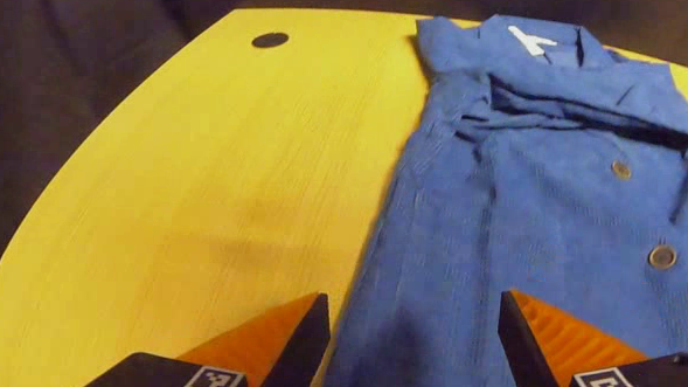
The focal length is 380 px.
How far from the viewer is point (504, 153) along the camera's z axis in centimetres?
31.6

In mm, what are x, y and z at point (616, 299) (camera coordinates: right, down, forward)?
(197, 96, 214)

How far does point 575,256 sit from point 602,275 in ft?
0.094

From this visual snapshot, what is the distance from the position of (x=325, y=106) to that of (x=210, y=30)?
13.66 inches

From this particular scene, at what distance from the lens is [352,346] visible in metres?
0.218

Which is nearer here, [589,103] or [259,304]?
[259,304]

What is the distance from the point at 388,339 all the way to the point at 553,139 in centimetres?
26.5

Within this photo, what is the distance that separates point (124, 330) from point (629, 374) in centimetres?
30.4

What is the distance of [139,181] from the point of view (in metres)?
0.333

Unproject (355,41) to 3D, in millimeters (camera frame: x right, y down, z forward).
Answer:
(10, -242, 488)

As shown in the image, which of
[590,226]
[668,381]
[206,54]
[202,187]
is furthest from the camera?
[206,54]

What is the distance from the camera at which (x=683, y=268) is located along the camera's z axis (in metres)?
0.214

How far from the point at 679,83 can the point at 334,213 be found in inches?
24.15

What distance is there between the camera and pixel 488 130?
1.101ft

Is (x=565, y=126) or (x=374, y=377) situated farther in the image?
(x=565, y=126)

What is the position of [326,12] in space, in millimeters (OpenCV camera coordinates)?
(-42, -343, 564)

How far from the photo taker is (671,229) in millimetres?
240

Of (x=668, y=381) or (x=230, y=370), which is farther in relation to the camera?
(x=230, y=370)

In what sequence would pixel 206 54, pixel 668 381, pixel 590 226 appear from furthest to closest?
pixel 206 54, pixel 590 226, pixel 668 381

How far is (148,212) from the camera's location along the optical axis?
30.7 cm

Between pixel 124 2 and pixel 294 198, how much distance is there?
618mm

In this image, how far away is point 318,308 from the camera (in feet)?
0.465

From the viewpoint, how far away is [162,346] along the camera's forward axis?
0.223 meters
